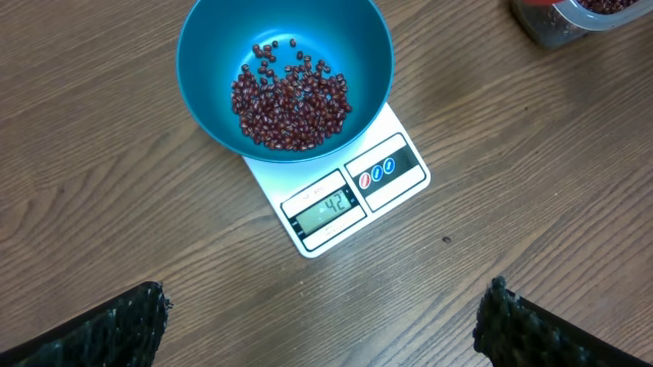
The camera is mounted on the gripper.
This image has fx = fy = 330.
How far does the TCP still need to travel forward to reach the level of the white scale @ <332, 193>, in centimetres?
21.5
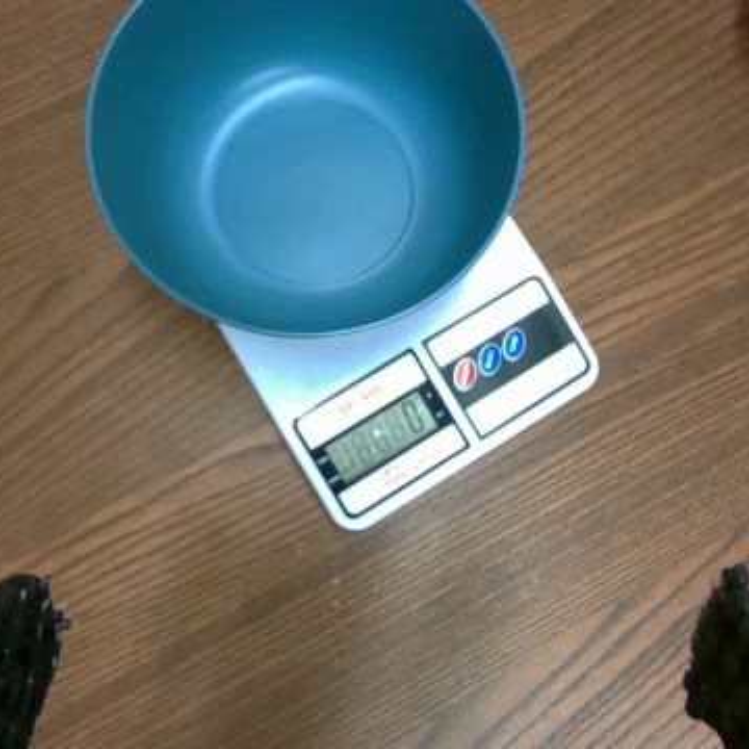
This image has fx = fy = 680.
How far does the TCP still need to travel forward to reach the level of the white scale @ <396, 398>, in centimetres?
21.6
